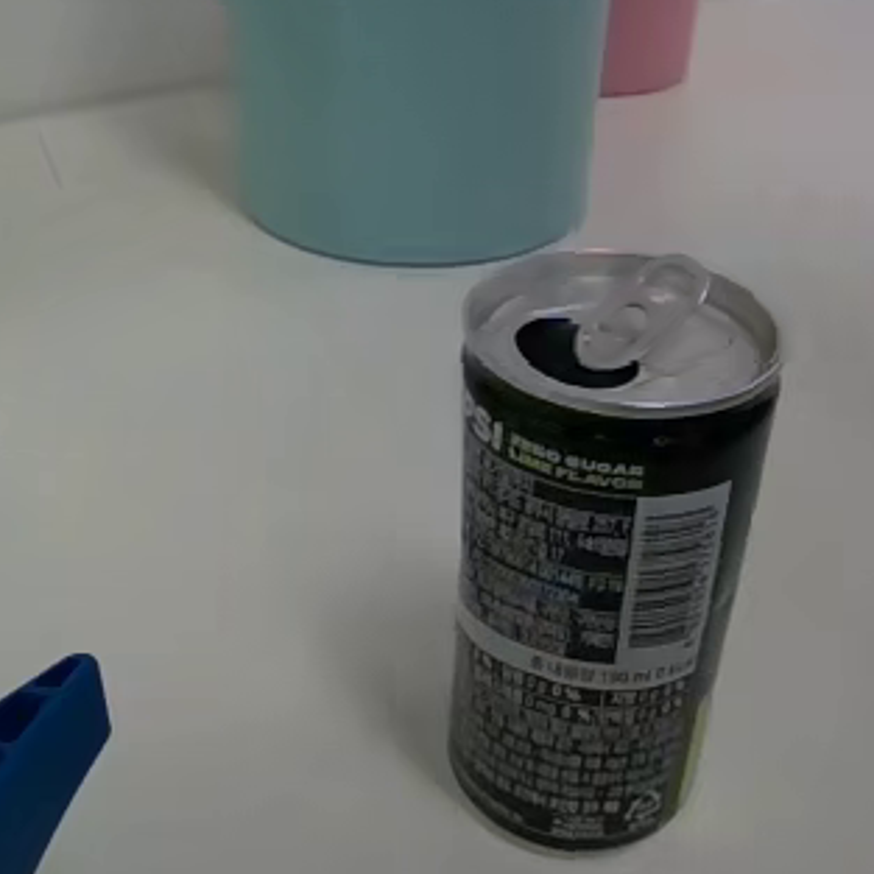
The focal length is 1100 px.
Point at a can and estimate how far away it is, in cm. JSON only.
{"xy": [604, 551], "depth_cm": 17.1}
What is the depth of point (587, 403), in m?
0.160
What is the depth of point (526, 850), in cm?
20.8
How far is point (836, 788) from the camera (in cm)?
22.4
